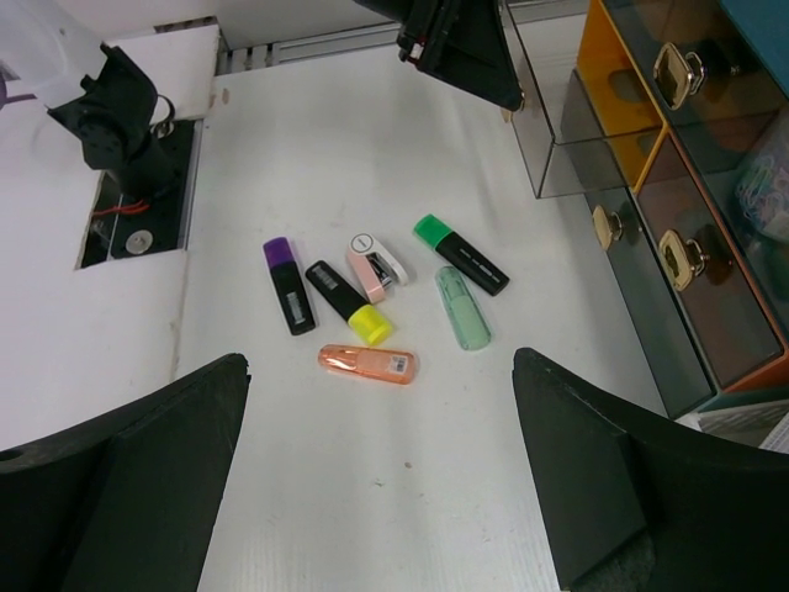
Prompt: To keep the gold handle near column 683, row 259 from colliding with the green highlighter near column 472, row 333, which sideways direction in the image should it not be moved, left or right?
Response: left

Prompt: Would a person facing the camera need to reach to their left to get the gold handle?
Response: yes

